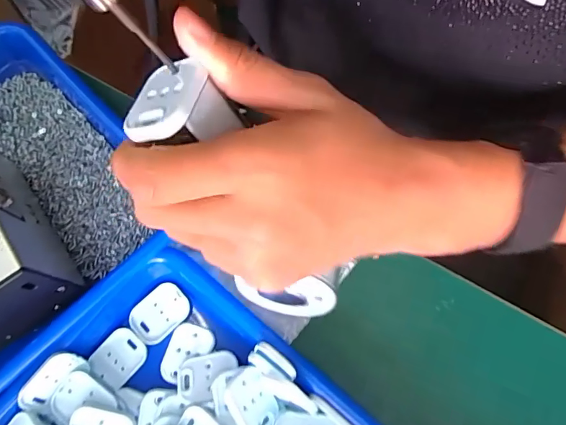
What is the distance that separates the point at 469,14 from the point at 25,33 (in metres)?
0.341

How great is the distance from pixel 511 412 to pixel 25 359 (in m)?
0.322

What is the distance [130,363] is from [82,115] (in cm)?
20.0

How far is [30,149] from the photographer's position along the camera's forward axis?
13.63 inches

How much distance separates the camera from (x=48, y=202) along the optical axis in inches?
13.09

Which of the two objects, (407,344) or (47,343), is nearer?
(47,343)

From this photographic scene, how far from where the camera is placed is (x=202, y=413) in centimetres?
26.4

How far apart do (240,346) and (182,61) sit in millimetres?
188

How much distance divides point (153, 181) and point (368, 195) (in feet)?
0.287

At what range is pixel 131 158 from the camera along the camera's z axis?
0.520 ft

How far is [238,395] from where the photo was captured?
0.266 m

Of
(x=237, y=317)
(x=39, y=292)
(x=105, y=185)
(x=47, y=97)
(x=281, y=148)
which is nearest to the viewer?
(x=281, y=148)

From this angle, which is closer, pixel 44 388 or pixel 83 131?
pixel 44 388

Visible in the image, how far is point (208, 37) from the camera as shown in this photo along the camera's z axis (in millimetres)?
165

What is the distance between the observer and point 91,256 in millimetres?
316

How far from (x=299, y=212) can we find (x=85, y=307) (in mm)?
187

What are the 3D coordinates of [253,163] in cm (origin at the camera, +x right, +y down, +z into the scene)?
(-1.0, -1.8, 15.7)

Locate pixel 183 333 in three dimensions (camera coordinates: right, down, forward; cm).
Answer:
(-6.8, 8.3, 29.9)

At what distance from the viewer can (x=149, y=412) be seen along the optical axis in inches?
10.98

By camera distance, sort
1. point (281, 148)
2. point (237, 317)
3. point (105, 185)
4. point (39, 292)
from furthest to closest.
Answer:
point (105, 185)
point (237, 317)
point (39, 292)
point (281, 148)

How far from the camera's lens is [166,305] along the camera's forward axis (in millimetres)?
307

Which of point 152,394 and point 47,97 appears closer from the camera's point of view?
point 152,394

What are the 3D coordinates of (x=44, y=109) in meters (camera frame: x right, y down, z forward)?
(-0.196, -0.084, 0.358)
